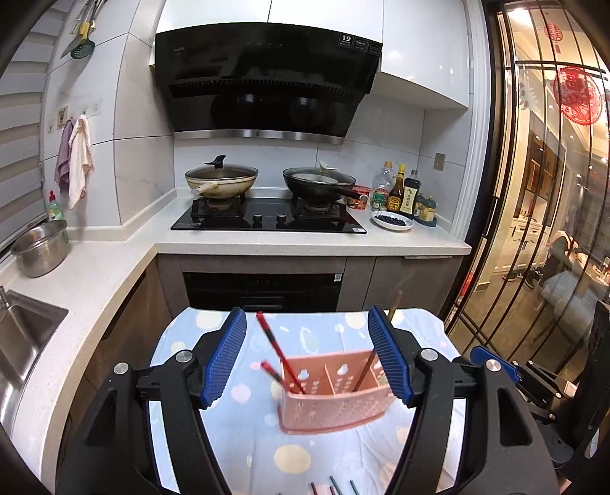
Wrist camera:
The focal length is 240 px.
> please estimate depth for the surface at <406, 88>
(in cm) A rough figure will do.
83 cm
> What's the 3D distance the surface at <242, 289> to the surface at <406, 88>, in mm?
1133 mm
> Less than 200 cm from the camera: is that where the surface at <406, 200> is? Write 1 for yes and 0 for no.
1
